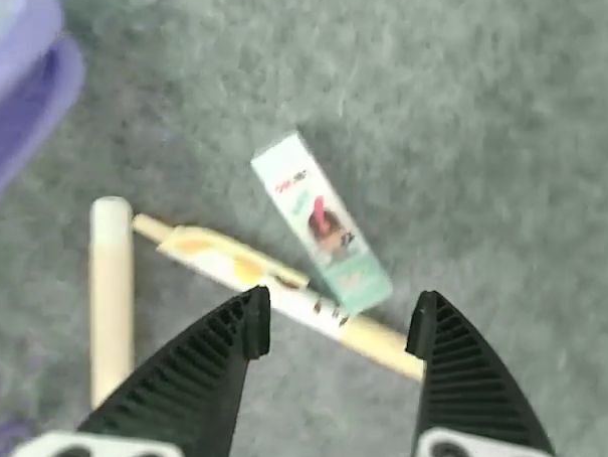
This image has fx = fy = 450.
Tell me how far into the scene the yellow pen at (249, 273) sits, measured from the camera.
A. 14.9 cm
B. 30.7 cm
A. 14.9 cm
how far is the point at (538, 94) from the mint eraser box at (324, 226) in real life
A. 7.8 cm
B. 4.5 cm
A. 7.8 cm
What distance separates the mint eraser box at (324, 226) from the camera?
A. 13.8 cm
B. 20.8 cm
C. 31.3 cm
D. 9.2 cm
A. 13.8 cm
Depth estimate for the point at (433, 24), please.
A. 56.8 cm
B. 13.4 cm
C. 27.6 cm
B. 13.4 cm
